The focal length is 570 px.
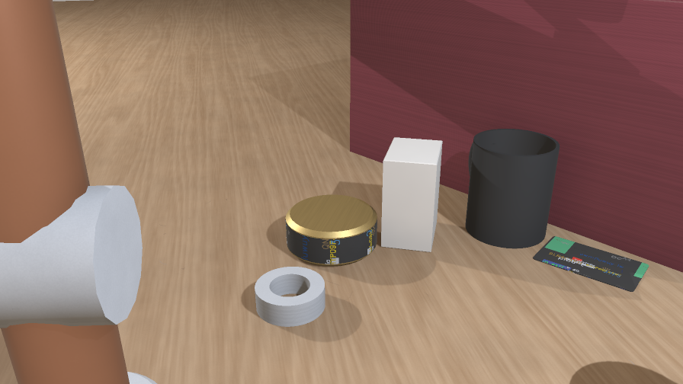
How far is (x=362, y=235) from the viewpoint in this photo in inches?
19.91

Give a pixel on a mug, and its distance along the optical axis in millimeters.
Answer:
(511, 187), 514 millimeters

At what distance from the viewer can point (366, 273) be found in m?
0.501

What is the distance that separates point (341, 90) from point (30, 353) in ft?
2.851

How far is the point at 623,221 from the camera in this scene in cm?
52.5

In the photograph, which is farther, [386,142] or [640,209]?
[386,142]

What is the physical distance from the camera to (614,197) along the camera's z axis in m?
0.525

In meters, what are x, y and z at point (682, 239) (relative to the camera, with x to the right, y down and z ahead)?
(0.292, 0.041, 0.491)

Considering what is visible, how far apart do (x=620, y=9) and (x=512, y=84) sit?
0.120 m

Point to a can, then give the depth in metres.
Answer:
[331,230], 0.499 metres

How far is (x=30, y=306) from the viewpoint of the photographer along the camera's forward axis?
9.44 inches

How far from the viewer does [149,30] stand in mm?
1745

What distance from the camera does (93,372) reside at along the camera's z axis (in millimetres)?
273

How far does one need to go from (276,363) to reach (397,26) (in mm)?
415

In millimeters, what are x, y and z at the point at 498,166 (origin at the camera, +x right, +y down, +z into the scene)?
(140, -23, 511)

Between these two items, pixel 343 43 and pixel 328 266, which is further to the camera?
pixel 343 43

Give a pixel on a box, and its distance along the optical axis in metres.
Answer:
(411, 193), 0.512 metres

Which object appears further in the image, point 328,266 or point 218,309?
point 328,266

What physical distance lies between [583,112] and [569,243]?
0.123 m

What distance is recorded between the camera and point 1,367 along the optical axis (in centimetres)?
39.5
